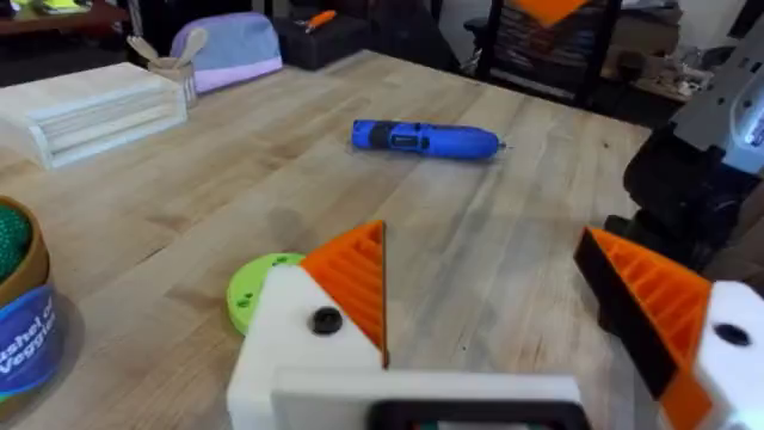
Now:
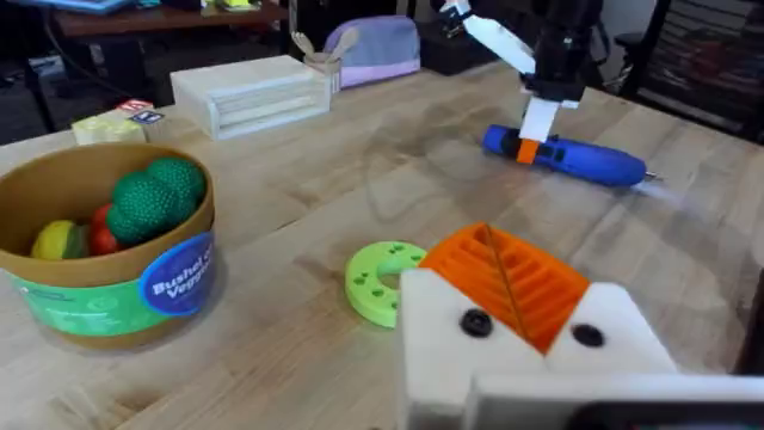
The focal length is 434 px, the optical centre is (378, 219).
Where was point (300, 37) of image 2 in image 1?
[138, 42]
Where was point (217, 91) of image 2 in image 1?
[41, 111]
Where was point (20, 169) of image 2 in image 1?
out of view
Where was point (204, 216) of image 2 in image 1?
[34, 267]
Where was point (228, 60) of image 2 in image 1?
[64, 70]
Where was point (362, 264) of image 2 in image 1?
[244, 284]
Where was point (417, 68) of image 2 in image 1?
[279, 66]
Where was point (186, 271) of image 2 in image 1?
[20, 338]
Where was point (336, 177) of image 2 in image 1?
[204, 192]
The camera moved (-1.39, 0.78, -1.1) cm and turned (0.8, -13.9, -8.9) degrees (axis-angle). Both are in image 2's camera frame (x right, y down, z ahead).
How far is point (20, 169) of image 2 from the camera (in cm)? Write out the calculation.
In image 1: out of view, so can't triangulate
Estimated depth ≈ 30.3 cm
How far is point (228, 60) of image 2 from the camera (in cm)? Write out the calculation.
In image 1: (64, 70)
Lens distortion: small
Without the rotation = (64, 70) rotated by (-0.8, 13.9, 8.9) degrees = (225, 61)
Parallax in x = 225 - 228 = -3 px, too small to triangulate
Estimated depth ≈ 300.1 cm
